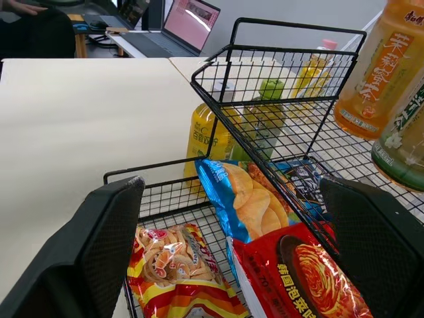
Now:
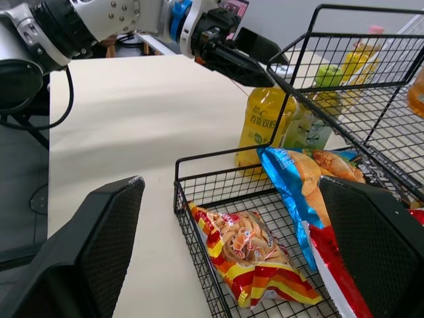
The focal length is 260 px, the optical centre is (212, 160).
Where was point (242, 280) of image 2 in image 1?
[158, 302]
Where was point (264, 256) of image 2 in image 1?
[189, 273]
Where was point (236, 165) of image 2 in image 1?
[182, 175]
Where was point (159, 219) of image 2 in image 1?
hidden
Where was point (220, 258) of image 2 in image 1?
[139, 278]
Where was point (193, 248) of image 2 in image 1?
hidden
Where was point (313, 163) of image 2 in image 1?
[247, 176]
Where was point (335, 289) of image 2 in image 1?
[254, 307]
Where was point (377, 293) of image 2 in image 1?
on the gripper
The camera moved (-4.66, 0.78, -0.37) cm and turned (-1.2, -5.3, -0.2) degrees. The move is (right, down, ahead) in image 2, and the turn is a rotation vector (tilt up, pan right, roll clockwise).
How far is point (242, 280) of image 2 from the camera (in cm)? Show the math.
Same point in image 1: (158, 302)
Lens distortion: small
Corrected for the turn = (158, 302) rotated by (1.2, 5.3, 0.2) degrees = (183, 293)
Disparity in x = 183 − 242 = -59 px
Pixels from centre = 183 − 212 = -29 px
Depth = (focal length × move right − pixels from centre × move ahead) / disparity = (260 × (-4.66) − (-29) × (-0.37)) / (-59) = (-1211.6 − 10.73) / (-59) = -1222.33 / (-59) = 20.7 cm
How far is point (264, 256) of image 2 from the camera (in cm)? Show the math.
Same point in image 1: (189, 273)
Lens distortion: small
Corrected for the turn = (189, 273) rotated by (1.2, 5.3, 0.2) degrees = (213, 266)
Disparity in x = 213 − 264 = -51 px
Pixels from centre = 213 − 212 = 1 px
Depth = (focal length × move right − pixels from centre × move ahead) / disparity = (260 × (-4.66) − 1 × (-0.37)) / (-51) = (-1211.6 − (-0.37)) / (-51) = -1211.23 / (-51) = 23.7 cm
